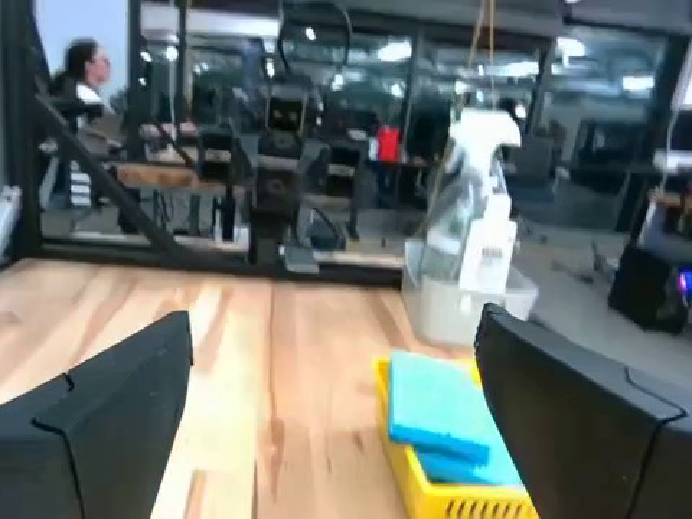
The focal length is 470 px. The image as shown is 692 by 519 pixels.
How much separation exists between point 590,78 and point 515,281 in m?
4.773

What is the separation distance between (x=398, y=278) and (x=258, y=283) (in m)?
0.222

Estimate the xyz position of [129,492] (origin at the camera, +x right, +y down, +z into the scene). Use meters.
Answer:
(-0.035, 0.038, 0.072)

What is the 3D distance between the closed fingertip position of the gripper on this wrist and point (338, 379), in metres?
0.383

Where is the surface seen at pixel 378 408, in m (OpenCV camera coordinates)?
(0.027, 0.129, 0.413)

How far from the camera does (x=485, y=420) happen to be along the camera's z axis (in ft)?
1.066

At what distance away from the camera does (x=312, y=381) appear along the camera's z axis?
46.7 cm

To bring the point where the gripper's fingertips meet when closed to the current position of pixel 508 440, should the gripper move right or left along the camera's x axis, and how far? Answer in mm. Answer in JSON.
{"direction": "right", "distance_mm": 33}

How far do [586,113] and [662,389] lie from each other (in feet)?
17.390

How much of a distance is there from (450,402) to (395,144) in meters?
4.065

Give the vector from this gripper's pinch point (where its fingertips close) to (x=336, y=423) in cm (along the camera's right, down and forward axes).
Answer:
(-0.8, 12.5, 30.0)

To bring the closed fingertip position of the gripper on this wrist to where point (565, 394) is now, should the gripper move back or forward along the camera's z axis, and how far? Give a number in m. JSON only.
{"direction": "back", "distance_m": 0.031}

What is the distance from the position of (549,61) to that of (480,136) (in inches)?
184.72

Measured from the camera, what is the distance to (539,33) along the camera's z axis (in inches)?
177.70

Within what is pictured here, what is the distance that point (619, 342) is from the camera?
9.756 ft

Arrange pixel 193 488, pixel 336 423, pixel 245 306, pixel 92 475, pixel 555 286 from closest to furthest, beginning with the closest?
pixel 92 475 → pixel 193 488 → pixel 336 423 → pixel 245 306 → pixel 555 286

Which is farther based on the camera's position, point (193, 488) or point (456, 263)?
point (456, 263)

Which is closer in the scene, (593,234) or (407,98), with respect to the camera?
(407,98)

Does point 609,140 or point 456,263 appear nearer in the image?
point 456,263

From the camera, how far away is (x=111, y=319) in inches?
20.50

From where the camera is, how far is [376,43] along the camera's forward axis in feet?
14.261

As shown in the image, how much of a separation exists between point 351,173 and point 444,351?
0.239m

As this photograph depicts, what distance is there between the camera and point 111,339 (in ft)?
1.569

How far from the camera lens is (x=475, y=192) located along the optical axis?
0.596 metres

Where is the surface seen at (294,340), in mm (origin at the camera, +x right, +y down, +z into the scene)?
(-60, 94, 542)

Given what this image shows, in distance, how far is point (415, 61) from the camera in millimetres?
4457

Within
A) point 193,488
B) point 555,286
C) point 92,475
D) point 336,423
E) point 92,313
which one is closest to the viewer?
point 92,475
